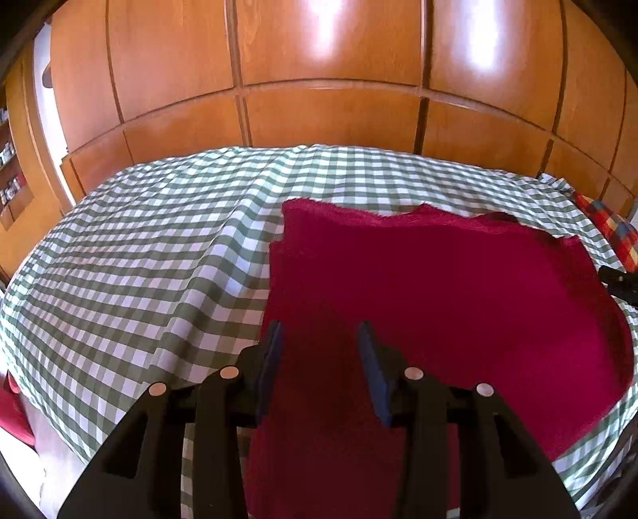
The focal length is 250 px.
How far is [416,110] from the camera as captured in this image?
1.324ft

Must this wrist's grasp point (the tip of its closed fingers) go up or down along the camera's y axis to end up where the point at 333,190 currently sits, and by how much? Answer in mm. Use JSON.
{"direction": "up", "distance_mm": 139}

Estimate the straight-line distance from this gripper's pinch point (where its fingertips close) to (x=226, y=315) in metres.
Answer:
0.096

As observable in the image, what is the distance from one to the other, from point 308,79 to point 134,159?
533mm

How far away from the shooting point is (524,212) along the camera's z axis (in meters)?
0.295

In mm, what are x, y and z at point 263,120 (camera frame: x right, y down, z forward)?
(-121, -319, 452)

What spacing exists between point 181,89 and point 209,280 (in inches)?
20.14

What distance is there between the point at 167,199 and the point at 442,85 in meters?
0.569

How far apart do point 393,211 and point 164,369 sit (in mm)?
281

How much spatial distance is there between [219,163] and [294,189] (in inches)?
7.71

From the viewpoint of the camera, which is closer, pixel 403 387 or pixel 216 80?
pixel 403 387

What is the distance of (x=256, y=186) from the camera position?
0.311 metres

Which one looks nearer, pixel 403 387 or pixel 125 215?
pixel 403 387

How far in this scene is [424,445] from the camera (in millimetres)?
46

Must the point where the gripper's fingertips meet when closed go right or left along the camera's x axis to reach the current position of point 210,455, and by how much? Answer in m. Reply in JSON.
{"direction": "left", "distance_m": 0.027}

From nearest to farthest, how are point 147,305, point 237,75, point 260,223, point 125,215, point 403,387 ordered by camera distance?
point 403,387, point 147,305, point 260,223, point 125,215, point 237,75

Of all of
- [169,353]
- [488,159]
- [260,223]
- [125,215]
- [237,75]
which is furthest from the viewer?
[488,159]

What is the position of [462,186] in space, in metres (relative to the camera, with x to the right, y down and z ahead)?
(0.235, -0.132, 0.335)

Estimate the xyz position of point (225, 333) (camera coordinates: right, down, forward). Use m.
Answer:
(-0.074, 0.052, 0.177)

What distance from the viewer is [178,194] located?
0.351m

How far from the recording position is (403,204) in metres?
0.289

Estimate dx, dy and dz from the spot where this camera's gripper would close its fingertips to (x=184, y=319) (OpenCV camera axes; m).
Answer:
(-0.103, 0.006, 0.034)

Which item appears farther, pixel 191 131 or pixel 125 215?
pixel 191 131

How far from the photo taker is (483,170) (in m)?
0.391

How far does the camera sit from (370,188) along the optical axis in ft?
1.047

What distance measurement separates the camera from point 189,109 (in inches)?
16.66

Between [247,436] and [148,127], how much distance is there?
0.698 metres
